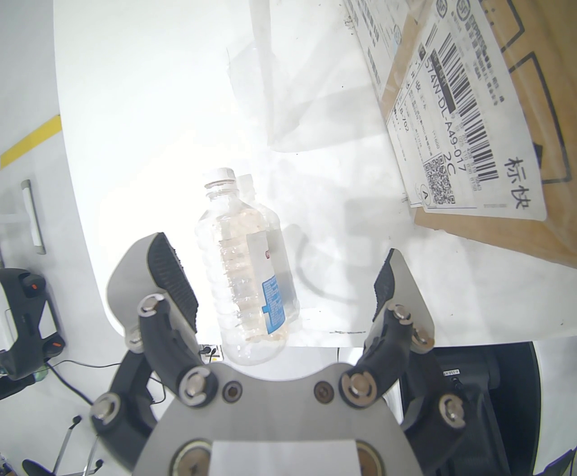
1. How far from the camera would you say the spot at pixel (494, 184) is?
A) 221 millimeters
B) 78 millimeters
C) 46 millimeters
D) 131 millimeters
B)
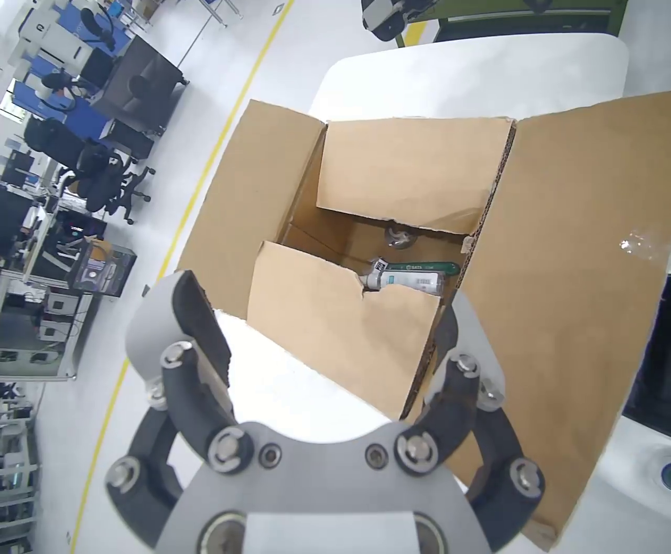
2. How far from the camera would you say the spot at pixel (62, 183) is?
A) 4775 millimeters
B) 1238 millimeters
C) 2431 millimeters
C)
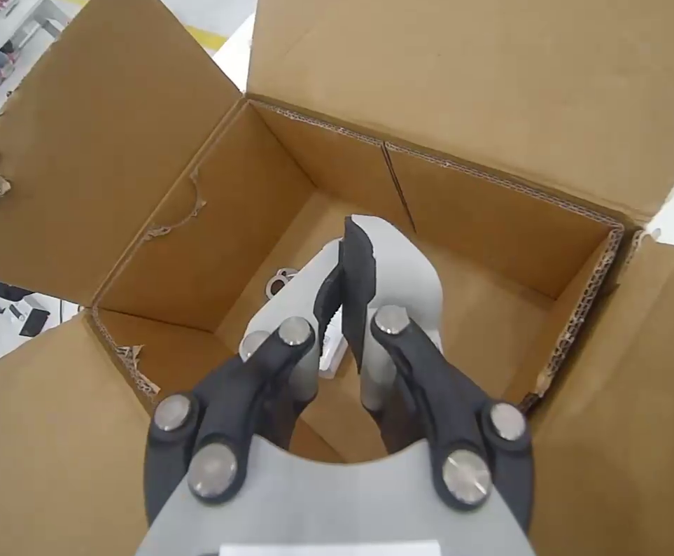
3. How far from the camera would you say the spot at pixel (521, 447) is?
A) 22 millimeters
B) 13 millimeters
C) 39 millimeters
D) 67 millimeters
D)
